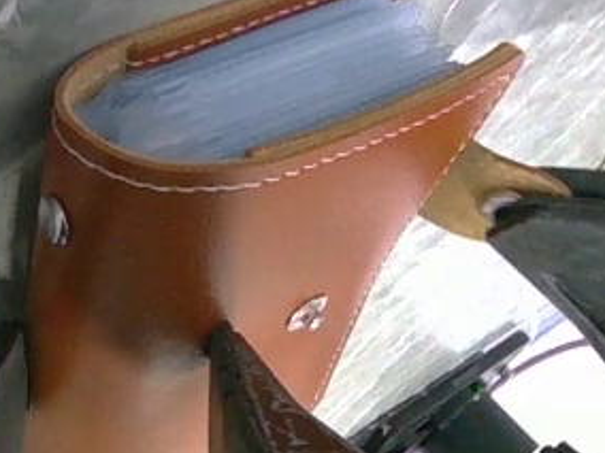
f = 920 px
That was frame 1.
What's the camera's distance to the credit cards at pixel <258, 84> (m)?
Somewhere near 0.125 meters.

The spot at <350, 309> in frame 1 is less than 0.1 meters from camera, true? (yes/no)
no

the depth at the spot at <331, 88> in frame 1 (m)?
Somewhere near 0.131 meters.

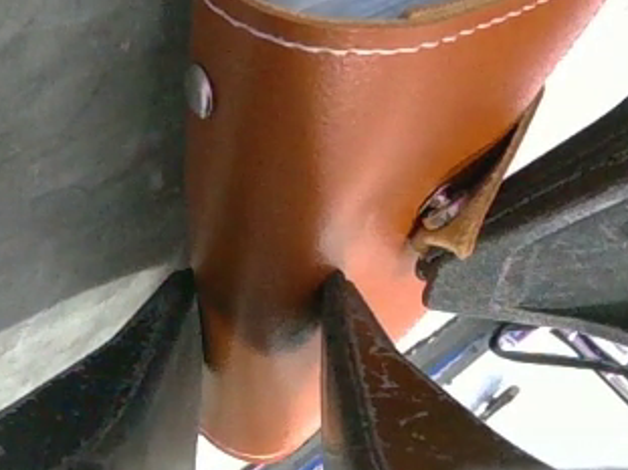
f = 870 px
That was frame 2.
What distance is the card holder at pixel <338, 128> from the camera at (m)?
Estimated at 0.107 meters.

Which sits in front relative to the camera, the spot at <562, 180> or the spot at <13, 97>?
The spot at <13, 97> is nearer.

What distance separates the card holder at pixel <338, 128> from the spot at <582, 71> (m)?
About 0.185 meters.

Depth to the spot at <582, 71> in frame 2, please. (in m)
It's about 0.270 meters away.

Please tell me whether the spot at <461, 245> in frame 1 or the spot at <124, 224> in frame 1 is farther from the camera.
Probably the spot at <461, 245> in frame 1.

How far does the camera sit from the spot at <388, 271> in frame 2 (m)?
The spot at <388, 271> in frame 2 sits about 0.150 meters away.

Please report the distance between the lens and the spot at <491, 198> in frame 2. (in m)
Around 0.147 meters.

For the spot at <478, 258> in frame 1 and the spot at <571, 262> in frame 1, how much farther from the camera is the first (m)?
0.216 meters, approximately.

